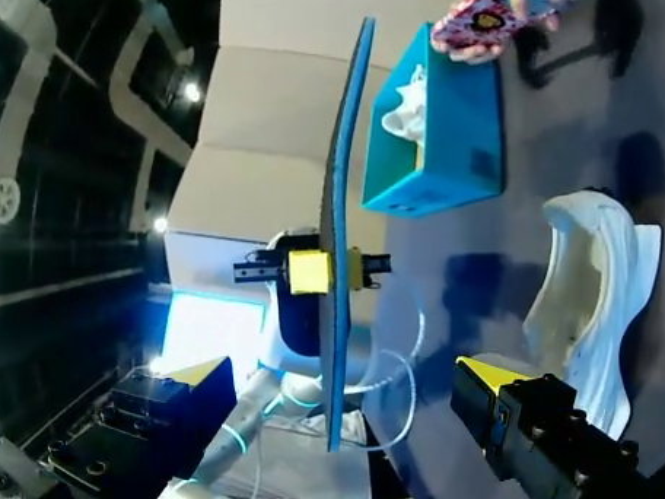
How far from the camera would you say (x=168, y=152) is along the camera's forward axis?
4.744 m

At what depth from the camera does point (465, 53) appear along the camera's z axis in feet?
1.101

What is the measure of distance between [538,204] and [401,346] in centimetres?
52.5

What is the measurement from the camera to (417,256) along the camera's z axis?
71.6 cm

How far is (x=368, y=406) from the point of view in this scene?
93.3 centimetres

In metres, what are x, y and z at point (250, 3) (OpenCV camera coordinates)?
(-0.603, -1.734, 1.601)

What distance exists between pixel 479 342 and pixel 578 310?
0.212 metres

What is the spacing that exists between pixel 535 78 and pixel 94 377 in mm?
6086

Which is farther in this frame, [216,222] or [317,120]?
[317,120]

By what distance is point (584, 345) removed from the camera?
0.486ft

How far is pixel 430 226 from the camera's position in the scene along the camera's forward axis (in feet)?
2.170

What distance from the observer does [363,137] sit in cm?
211.4

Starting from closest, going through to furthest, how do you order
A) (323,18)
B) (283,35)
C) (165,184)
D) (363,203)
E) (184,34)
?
(363,203)
(323,18)
(283,35)
(184,34)
(165,184)

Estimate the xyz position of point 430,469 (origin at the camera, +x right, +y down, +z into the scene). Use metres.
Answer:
(0.188, 0.431, 0.467)

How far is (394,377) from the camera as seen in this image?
2.470 feet

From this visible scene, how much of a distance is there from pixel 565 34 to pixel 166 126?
226.78 inches

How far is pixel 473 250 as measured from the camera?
487mm

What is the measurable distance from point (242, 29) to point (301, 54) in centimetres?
50.1

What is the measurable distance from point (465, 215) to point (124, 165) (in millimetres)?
5242

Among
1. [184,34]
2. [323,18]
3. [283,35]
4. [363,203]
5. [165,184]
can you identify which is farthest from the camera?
[165,184]

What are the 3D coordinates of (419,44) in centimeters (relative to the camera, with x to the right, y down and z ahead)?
(15.9, -38.5, 46.7)

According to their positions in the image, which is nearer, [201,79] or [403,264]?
[403,264]

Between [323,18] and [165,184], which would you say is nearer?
[323,18]
